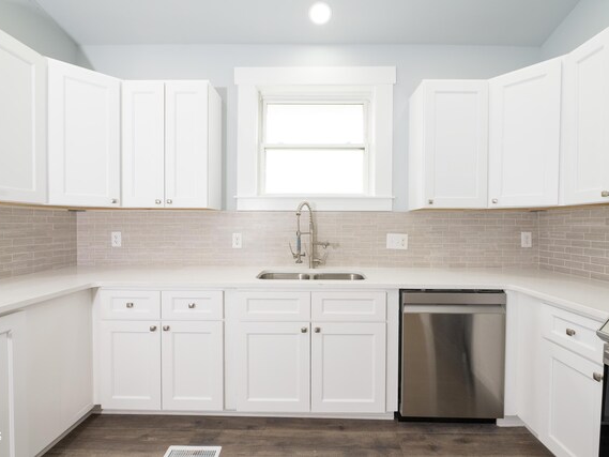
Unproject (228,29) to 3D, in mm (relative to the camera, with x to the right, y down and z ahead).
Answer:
(-584, -1534, 2562)

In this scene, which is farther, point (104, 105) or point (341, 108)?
point (341, 108)

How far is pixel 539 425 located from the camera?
178 cm

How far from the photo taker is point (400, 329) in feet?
6.66

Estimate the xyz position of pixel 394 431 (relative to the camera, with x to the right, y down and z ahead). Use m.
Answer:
(0.54, 1.23, 1.99)

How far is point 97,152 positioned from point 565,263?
3.37 m

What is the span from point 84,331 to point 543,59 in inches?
150

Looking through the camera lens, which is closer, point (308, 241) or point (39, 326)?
point (39, 326)

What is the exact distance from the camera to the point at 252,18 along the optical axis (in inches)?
97.7

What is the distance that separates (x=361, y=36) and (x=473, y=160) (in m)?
1.30

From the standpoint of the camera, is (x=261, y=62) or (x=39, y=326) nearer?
(x=39, y=326)

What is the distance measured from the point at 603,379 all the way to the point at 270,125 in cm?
258

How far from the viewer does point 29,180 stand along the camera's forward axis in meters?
1.95

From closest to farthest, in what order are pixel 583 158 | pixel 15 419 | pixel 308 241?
1. pixel 15 419
2. pixel 583 158
3. pixel 308 241

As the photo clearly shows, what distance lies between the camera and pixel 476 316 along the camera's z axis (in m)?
1.97

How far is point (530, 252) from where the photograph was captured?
104 inches

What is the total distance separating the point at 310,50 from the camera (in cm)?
266

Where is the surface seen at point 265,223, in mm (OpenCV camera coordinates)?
(-312, -44, 2704)

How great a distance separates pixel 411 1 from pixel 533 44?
1.11 metres

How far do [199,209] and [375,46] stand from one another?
1.90 meters

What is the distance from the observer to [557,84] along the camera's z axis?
1.95m

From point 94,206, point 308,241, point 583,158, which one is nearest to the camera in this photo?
point 583,158

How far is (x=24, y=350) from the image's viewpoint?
1570 mm
